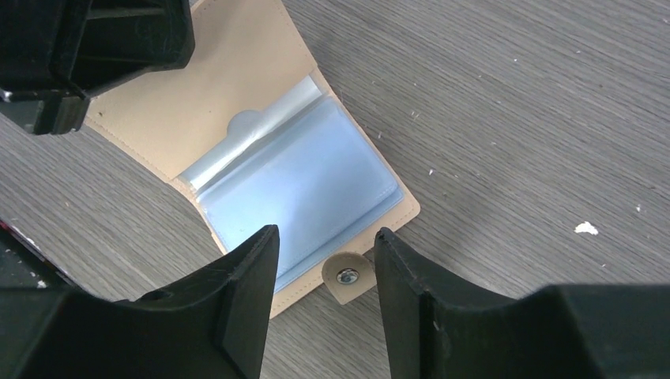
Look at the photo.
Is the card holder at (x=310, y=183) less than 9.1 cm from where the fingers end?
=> yes
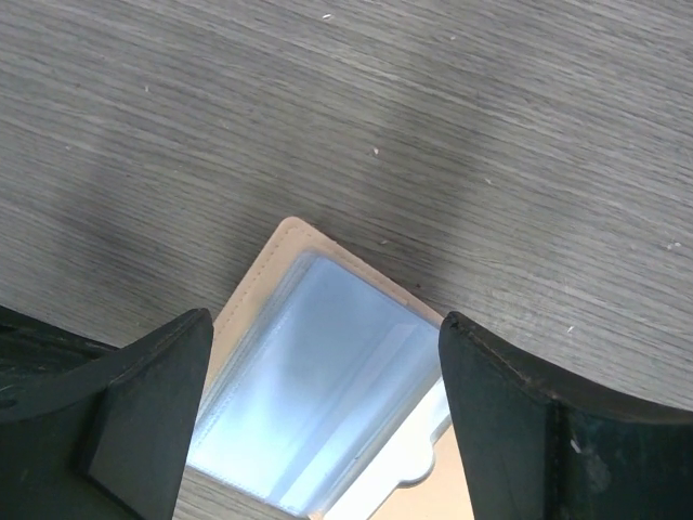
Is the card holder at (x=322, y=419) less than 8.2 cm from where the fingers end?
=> yes
